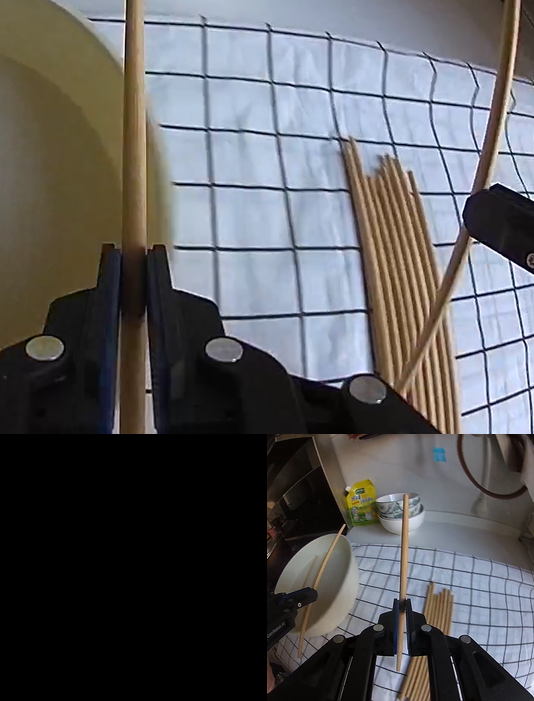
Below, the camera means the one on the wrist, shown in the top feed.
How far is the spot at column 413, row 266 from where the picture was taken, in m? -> The spot at column 413, row 266 is at a depth of 0.295 meters.
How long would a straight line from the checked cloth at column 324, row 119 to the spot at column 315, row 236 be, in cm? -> The segment joining the checked cloth at column 324, row 119 and the spot at column 315, row 236 has a length of 8.8 centimeters.
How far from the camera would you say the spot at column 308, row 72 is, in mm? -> The spot at column 308, row 72 sits 323 millimeters from the camera.
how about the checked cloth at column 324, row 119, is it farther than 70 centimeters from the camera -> No
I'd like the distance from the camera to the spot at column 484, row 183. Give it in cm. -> The z-distance from the camera to the spot at column 484, row 183 is 17.4 centimeters.
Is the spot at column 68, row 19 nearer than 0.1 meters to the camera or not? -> No
